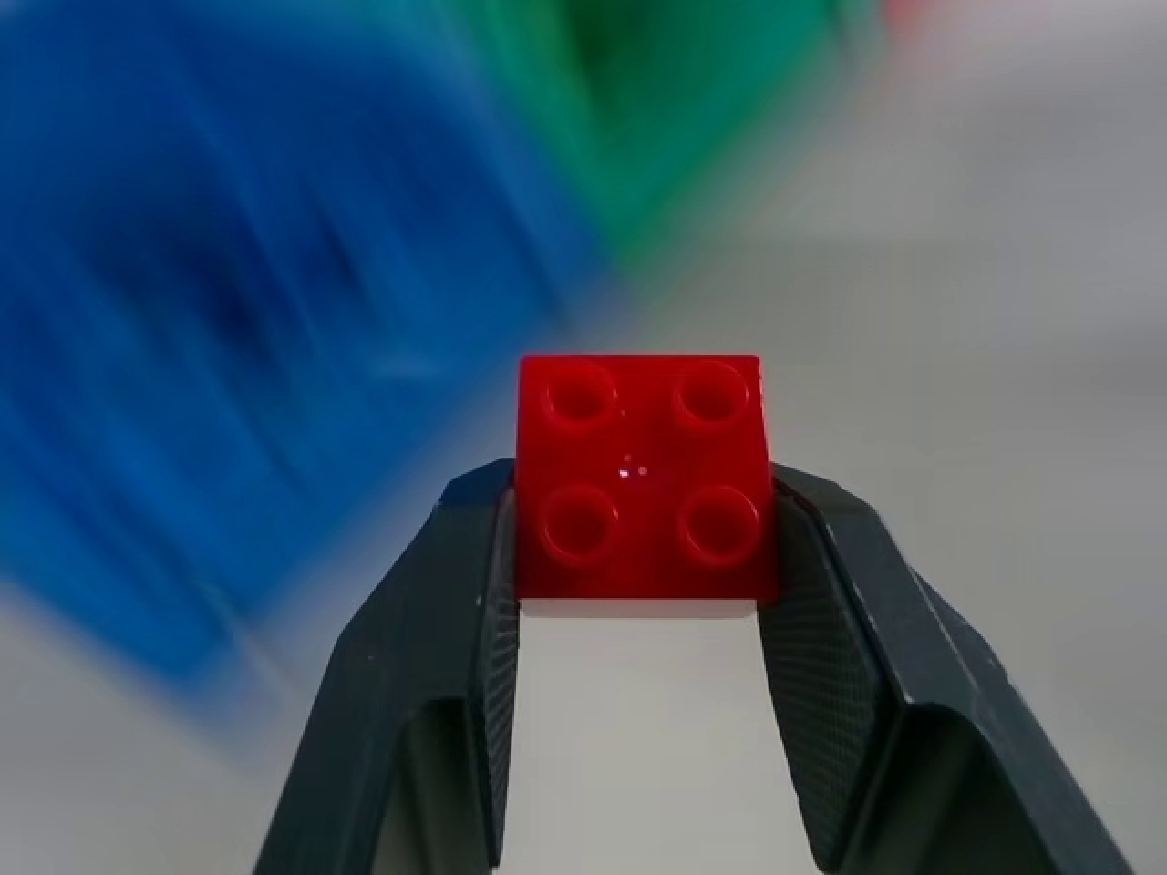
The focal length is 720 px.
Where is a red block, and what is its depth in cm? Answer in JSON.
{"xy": [642, 460], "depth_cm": 9.1}
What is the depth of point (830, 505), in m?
0.08
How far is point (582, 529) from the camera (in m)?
0.09
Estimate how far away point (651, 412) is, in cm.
9.3
